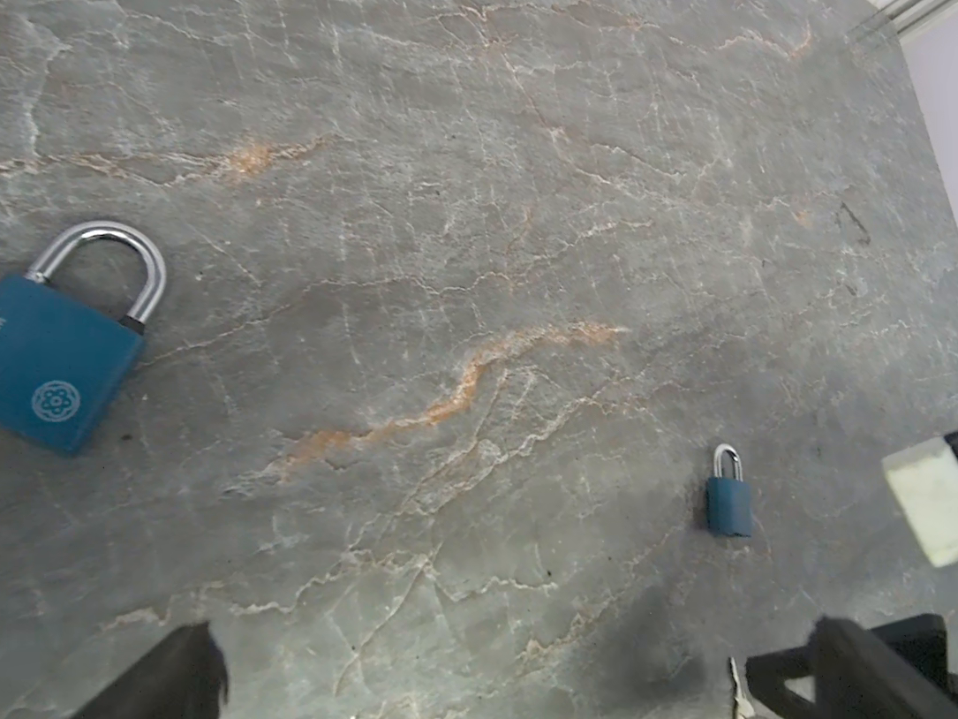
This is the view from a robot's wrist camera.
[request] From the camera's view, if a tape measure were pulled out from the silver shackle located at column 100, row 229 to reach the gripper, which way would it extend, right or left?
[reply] right
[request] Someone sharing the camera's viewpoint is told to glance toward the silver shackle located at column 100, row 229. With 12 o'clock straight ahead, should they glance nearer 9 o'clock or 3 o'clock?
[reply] 9 o'clock
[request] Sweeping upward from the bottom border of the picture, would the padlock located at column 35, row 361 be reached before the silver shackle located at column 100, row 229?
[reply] yes
